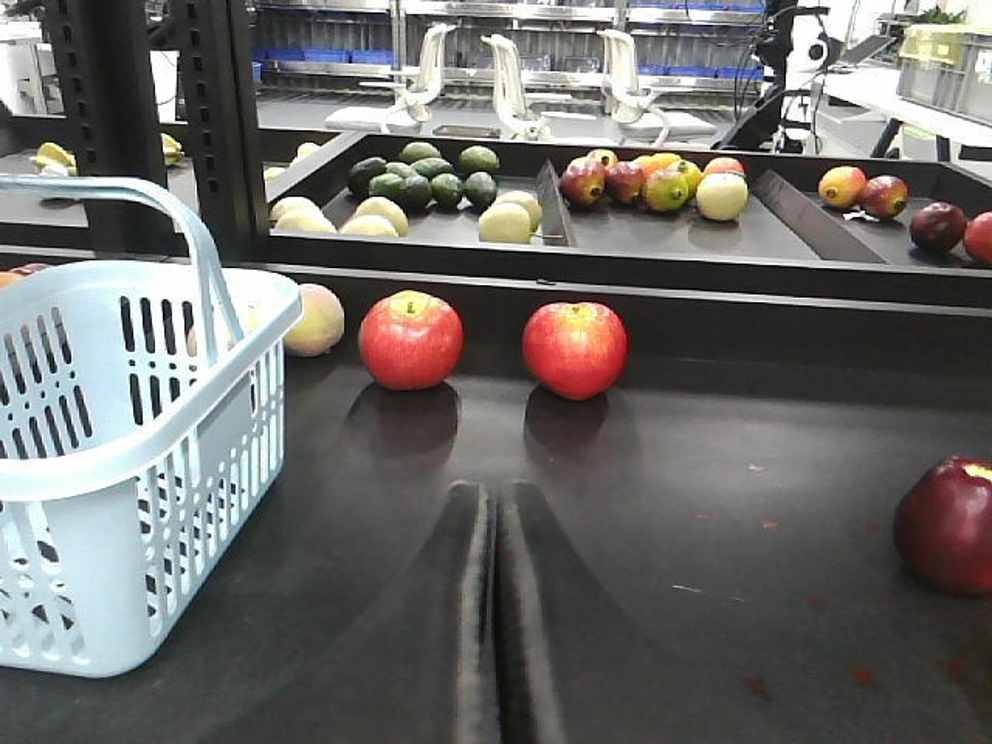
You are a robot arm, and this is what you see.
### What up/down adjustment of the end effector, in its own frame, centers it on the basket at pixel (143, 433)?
9.5 cm down

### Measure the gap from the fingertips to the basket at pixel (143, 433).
29.0 cm

